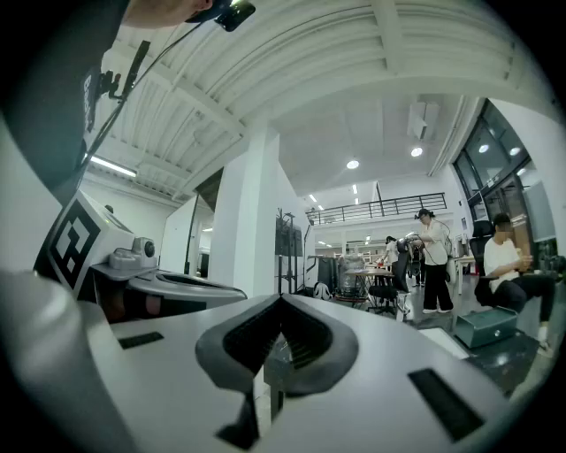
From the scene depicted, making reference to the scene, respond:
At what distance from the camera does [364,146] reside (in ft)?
15.52

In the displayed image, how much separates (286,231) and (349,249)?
198.2cm

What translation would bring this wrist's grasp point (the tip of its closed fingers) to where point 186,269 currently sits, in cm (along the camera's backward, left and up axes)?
(-73.2, 71.5, -26.5)

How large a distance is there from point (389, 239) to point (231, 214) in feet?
13.08

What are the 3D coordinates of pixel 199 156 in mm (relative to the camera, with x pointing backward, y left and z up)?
(-2004, 1508, 1270)

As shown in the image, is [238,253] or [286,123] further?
[286,123]

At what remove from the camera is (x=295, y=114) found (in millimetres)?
1271

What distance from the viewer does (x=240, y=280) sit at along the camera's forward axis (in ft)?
3.00

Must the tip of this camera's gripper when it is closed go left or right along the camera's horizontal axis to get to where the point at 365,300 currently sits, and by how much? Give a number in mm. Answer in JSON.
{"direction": "right", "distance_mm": 1811}

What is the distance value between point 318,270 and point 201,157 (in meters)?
3.60

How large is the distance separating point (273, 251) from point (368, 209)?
6.79 m

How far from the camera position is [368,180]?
652.8 cm

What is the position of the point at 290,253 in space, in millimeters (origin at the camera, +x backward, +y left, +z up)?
(-2365, -130, -484)

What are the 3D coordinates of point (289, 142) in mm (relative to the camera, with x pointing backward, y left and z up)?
(-4896, -259, 3410)

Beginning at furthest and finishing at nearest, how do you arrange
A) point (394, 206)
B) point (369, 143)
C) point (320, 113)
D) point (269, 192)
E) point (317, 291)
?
point (394, 206)
point (369, 143)
point (317, 291)
point (320, 113)
point (269, 192)

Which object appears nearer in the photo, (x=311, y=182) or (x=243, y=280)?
(x=243, y=280)

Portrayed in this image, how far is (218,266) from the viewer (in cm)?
150.8

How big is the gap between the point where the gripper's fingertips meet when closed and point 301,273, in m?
3.25

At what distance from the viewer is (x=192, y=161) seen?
6.895 ft

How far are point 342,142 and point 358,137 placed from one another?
0.69 m

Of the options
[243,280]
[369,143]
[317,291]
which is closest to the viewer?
[243,280]

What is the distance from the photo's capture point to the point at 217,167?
6.568 ft

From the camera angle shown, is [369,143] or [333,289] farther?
[369,143]

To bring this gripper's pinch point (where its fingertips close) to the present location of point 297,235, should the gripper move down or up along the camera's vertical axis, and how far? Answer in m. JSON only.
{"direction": "down", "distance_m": 0.138}

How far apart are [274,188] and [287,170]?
19.340 ft

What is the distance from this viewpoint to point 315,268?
10.928ft

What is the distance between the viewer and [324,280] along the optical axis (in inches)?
123.80
